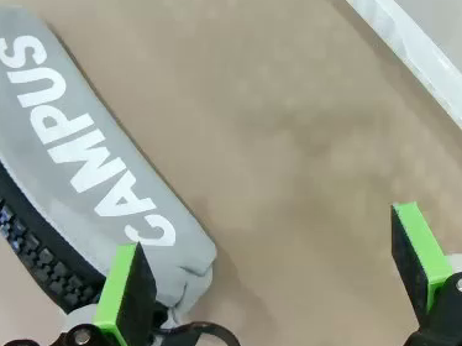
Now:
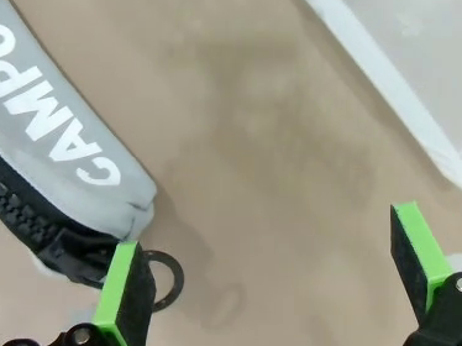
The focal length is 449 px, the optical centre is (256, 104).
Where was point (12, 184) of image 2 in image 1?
[44, 237]
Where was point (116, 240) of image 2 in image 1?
[165, 306]
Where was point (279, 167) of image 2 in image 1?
[356, 230]
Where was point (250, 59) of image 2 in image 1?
[323, 109]
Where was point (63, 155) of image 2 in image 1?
[111, 210]
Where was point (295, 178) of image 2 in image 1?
[374, 243]
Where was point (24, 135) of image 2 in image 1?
[67, 186]
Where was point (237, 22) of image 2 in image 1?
[308, 68]
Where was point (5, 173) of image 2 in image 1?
[36, 224]
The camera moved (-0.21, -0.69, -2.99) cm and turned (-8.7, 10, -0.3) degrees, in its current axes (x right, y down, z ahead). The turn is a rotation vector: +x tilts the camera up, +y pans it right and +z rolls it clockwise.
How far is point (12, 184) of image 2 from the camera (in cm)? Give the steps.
Same point in image 1: (44, 237)
Lens distortion: too large to triangulate
Estimated depth ~ 17.9 cm
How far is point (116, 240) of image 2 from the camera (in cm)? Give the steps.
Same point in image 1: (165, 306)
Lens distortion: too large to triangulate
Estimated depth ~ 21.3 cm
